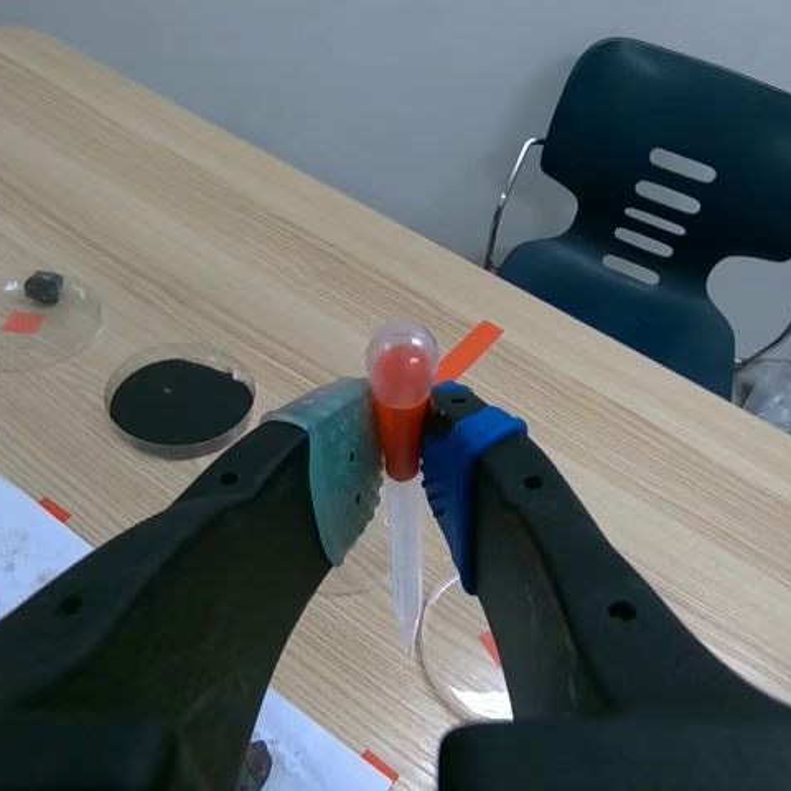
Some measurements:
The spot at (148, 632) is 27 centimetres above the table.
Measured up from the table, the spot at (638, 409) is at 0 centimetres.
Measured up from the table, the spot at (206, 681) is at 25 centimetres.
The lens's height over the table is 34 centimetres.
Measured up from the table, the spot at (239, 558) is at 26 centimetres.
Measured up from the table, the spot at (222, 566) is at 26 centimetres.
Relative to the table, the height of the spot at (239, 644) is 25 centimetres.
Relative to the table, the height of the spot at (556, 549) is 28 centimetres.
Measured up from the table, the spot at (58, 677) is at 27 centimetres.
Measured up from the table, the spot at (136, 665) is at 27 centimetres.
